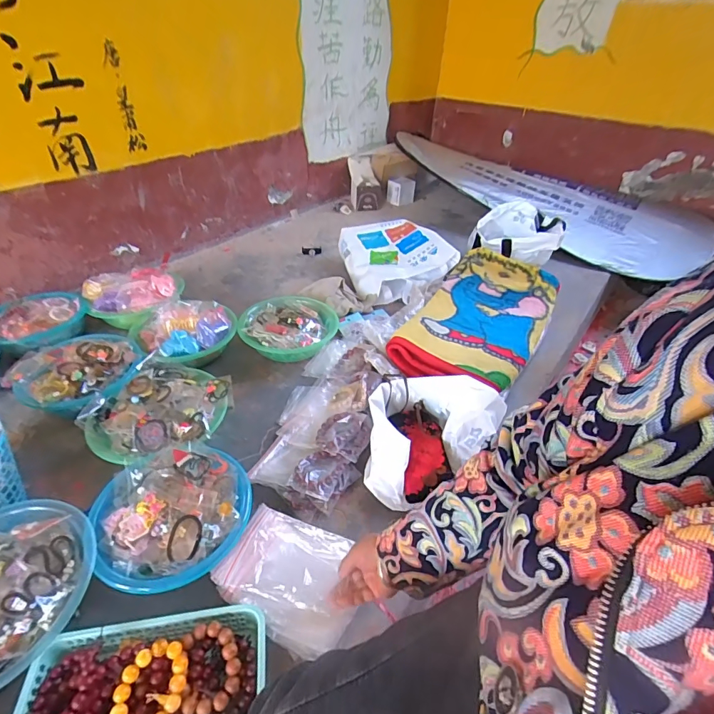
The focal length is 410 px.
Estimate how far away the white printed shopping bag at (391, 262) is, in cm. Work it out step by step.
Opposite edges: (339, 254), (460, 254)
True size ~ 38.7 cm
Size in the image = 460 - 339 = 121 px
Distance from the camera = focal length * true size / size in the image = 410 * 38.7 / 121 = 131.1 cm
